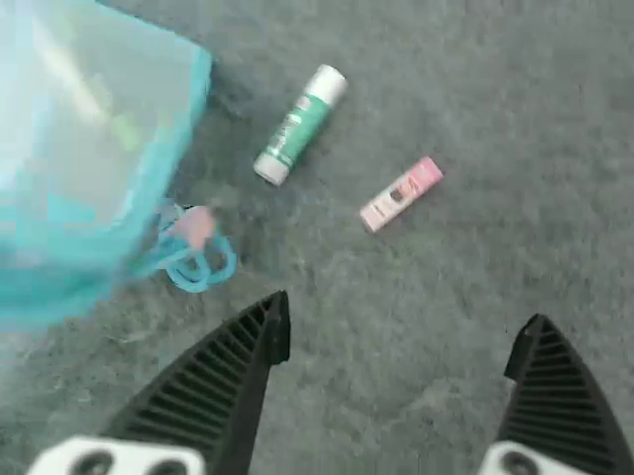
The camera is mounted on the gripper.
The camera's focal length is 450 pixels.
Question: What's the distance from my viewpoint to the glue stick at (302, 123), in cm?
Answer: about 28.4 centimeters

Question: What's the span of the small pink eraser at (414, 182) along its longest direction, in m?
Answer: about 0.062 meters

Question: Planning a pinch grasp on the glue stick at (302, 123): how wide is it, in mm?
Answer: about 21 millimeters

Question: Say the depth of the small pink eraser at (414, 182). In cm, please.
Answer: about 29.9 centimeters

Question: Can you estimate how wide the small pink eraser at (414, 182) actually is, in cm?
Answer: about 1.9 centimeters

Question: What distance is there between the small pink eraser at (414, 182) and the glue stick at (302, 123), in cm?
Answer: about 8.4 centimeters

